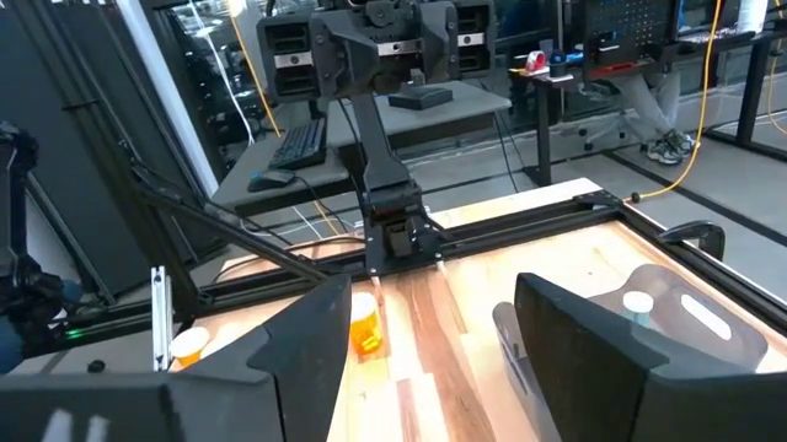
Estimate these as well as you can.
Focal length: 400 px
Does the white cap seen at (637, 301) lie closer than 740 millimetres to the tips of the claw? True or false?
True
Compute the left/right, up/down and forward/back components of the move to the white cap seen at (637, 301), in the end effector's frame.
225 millimetres to the right / 162 millimetres down / 250 millimetres forward
